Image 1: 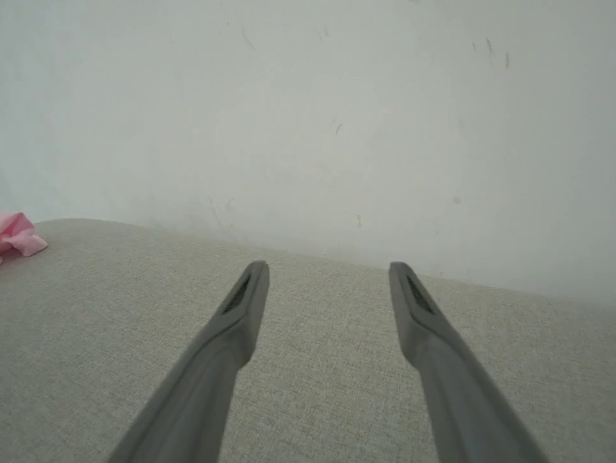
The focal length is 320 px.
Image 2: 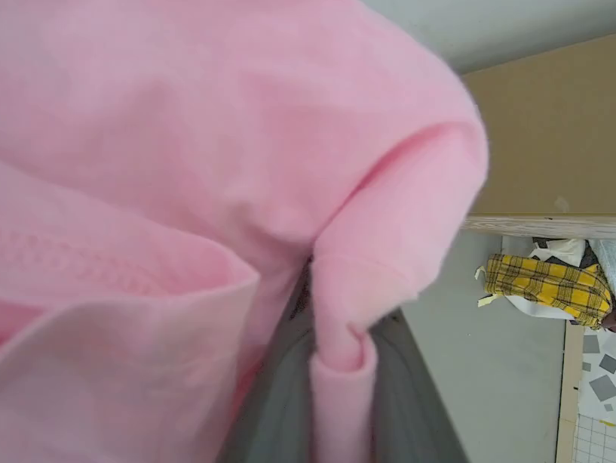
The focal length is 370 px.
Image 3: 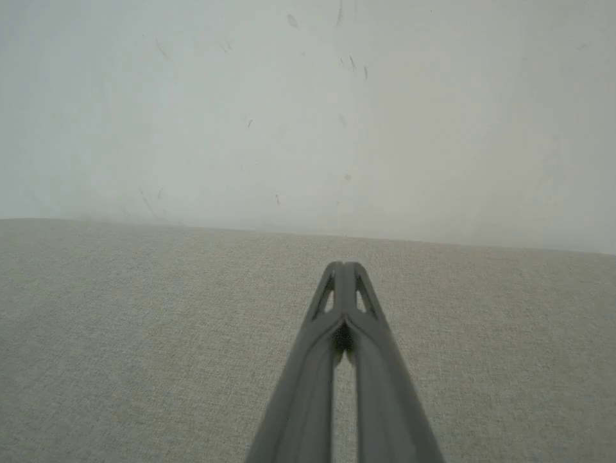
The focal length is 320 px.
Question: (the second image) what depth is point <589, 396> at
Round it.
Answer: 41 inches.

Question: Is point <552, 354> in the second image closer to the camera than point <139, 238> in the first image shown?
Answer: Nope.

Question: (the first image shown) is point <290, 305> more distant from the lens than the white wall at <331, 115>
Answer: Nope.

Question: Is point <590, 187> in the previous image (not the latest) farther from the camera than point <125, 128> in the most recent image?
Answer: Nope.

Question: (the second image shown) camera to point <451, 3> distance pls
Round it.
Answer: 19 inches.

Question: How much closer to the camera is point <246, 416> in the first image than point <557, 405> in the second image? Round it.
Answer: 40 inches.

